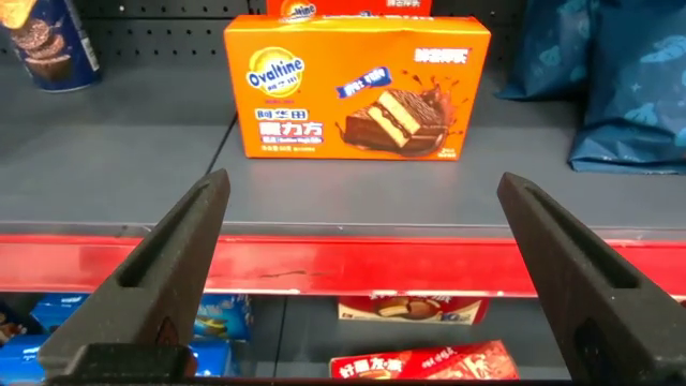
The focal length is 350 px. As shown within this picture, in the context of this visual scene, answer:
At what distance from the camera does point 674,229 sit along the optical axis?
0.240 metres

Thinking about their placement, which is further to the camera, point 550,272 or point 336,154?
point 336,154

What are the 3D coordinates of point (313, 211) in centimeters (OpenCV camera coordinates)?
(-2.0, 1.5, 25.7)

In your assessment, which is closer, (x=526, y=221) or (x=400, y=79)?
(x=526, y=221)

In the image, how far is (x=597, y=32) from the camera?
329mm

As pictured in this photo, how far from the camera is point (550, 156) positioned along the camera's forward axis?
1.038ft

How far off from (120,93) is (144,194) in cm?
21.2

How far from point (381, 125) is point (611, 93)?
0.201 metres

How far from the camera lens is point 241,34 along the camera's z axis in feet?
0.836

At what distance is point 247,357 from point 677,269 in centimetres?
60.1

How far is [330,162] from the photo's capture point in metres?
0.308

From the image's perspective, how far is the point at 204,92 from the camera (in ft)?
1.366

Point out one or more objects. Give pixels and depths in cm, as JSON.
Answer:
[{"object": "orange box", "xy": [359, 86], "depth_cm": 27.2}]

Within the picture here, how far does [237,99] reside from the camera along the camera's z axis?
11.05 inches

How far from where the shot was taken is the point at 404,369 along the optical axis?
0.490m

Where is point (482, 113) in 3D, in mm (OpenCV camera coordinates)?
(154, -86, 379)

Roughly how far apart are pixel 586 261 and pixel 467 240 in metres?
0.158

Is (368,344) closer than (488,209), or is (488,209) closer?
(488,209)
